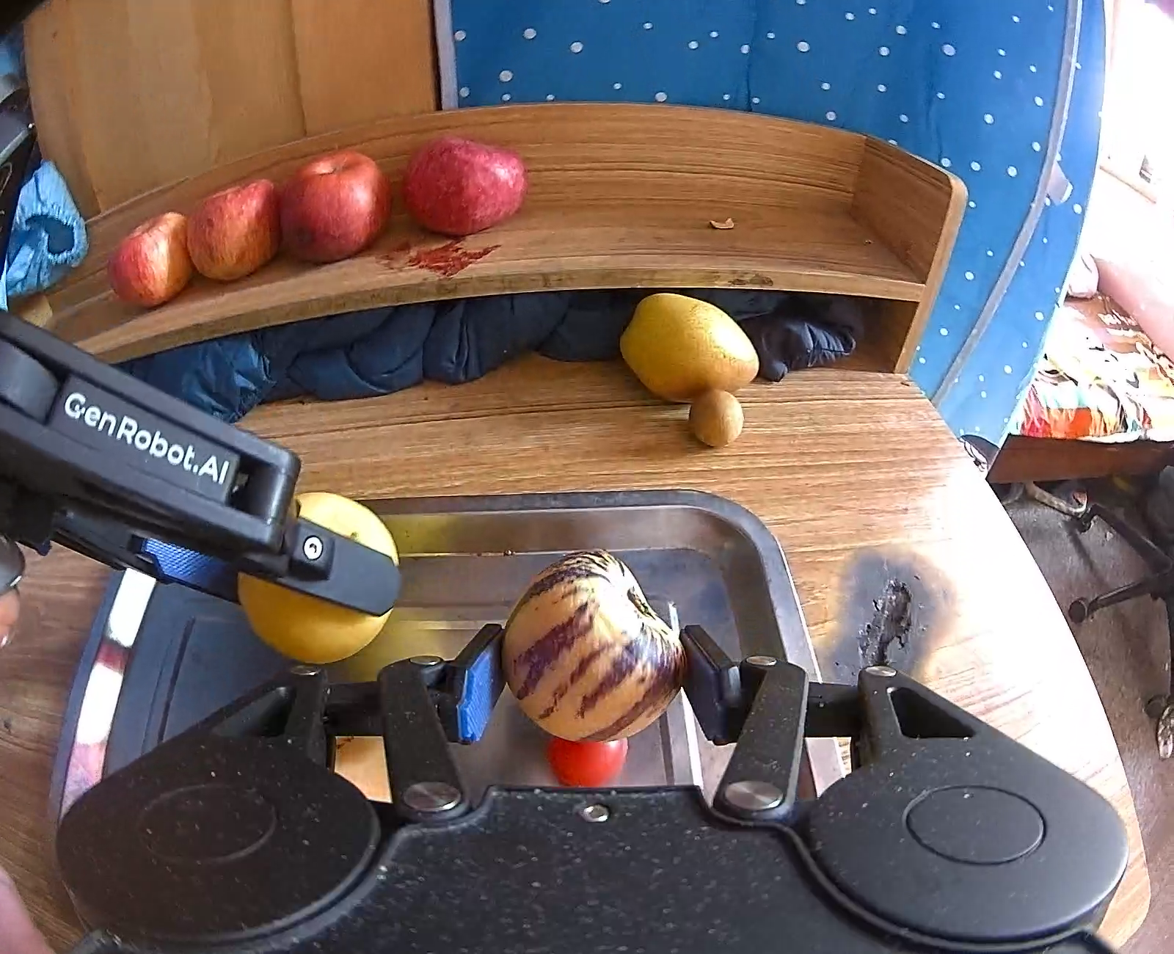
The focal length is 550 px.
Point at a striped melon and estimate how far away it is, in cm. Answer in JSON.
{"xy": [593, 664], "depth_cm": 11.5}
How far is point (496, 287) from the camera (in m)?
0.253
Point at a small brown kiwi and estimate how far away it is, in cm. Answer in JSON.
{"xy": [715, 415], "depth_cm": 25.1}
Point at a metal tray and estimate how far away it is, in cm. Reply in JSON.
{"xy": [169, 654], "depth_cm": 17.8}
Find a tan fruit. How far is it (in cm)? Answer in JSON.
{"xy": [682, 346], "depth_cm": 25.2}
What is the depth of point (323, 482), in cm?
24.8
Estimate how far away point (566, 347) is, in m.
0.305
